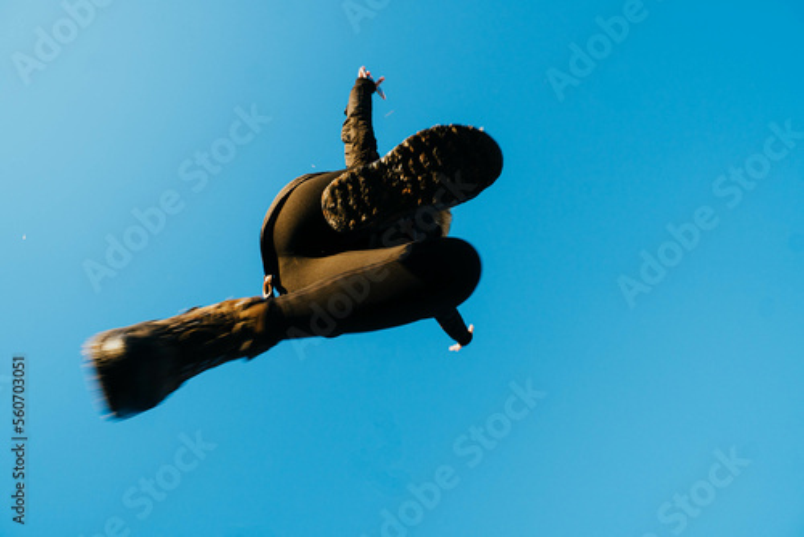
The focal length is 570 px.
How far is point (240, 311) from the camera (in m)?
0.860
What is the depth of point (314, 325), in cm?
86.7
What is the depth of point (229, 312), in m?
0.863
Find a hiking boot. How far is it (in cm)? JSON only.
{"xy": [414, 177], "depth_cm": 97.7}
